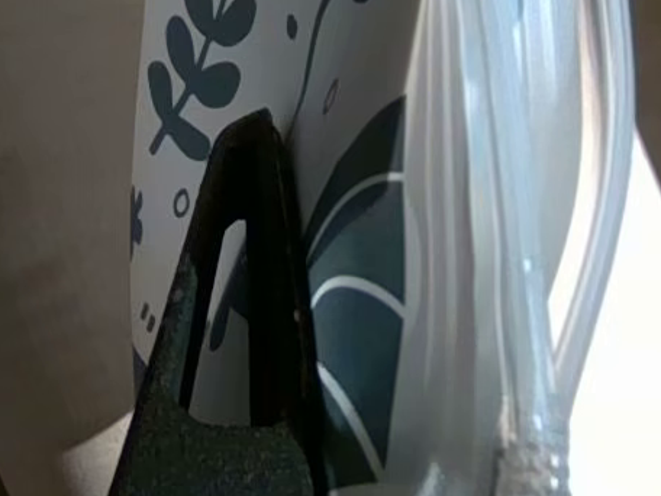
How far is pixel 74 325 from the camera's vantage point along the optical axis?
18.5 centimetres

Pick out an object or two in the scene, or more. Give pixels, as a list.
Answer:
- clear zip strip (505, 84)

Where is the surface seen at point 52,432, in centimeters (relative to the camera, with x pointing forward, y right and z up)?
(19.2, -5.8, -3.9)

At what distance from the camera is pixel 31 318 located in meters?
0.186

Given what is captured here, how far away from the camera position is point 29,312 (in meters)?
0.186

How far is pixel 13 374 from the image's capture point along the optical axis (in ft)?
0.639

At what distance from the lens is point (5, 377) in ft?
0.646

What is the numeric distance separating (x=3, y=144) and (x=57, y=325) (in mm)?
38

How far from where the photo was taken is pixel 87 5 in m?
0.184

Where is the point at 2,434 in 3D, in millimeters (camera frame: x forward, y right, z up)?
(206, -75, -42)

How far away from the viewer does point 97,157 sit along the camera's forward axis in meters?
0.184

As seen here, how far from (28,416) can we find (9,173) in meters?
0.053

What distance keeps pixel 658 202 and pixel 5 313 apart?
0.225 meters

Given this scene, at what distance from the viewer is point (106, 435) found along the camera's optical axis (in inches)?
7.53
